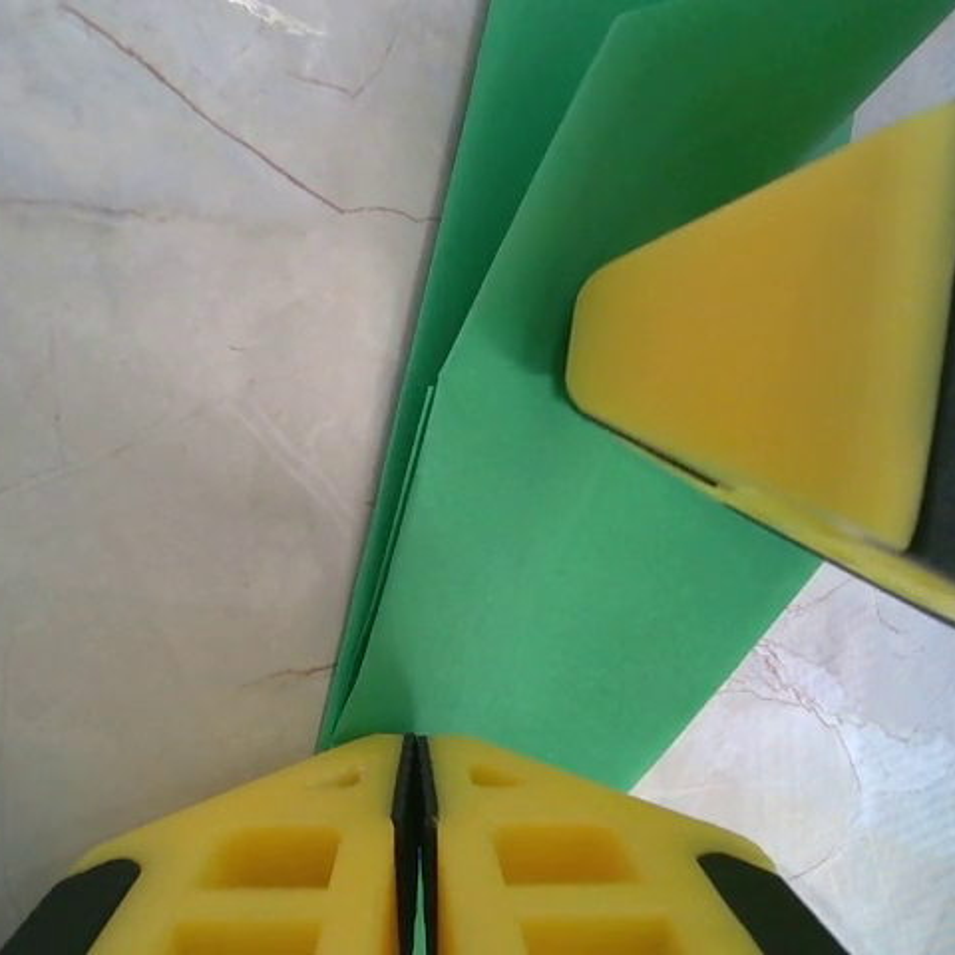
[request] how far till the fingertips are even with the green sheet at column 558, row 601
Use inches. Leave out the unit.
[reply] 0.8
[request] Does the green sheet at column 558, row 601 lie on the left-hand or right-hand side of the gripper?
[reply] right
